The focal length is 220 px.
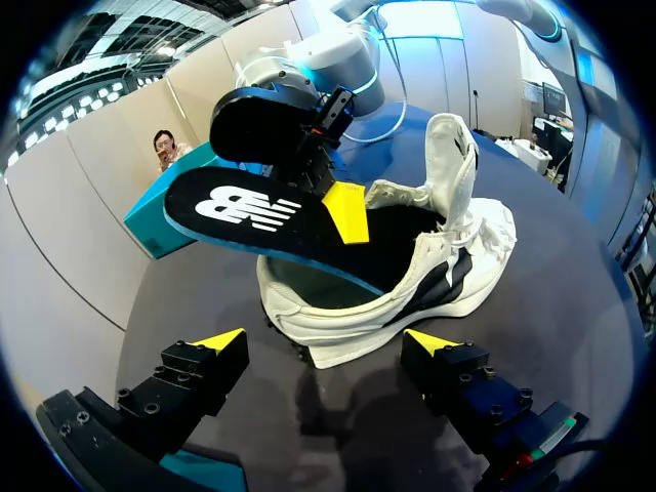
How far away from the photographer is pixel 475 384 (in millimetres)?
47

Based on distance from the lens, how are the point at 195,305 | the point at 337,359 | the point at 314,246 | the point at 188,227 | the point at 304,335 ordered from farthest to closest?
the point at 195,305, the point at 337,359, the point at 304,335, the point at 314,246, the point at 188,227

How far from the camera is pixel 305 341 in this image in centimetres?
15.8

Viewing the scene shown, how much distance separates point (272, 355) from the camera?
0.702 ft

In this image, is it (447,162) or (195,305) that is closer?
(447,162)

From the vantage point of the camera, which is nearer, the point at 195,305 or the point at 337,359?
the point at 337,359

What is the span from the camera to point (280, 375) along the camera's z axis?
196 millimetres

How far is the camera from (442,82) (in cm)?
142.8

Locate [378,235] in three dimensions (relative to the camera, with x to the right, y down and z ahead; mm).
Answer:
(39, -12, 154)

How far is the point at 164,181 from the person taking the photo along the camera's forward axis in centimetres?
50.4

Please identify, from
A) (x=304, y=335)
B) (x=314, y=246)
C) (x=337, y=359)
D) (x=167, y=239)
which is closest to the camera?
(x=314, y=246)

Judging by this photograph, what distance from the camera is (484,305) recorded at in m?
0.181

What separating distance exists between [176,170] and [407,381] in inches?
32.19

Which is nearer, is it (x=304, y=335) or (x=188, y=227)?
(x=188, y=227)

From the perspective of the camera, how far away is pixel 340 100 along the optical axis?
0.446ft

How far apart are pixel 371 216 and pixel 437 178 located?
0.222ft

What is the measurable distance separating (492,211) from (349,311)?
0.617ft

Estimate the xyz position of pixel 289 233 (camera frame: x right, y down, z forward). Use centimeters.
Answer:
(-2.0, -1.0, 11.7)

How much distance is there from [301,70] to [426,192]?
211 millimetres

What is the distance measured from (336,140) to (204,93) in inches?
104.90

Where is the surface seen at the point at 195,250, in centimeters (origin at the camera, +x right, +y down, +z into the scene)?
(-27.3, -0.2, 39.6)

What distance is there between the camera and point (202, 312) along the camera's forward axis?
28.0cm

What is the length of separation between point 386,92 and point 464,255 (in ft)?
7.102
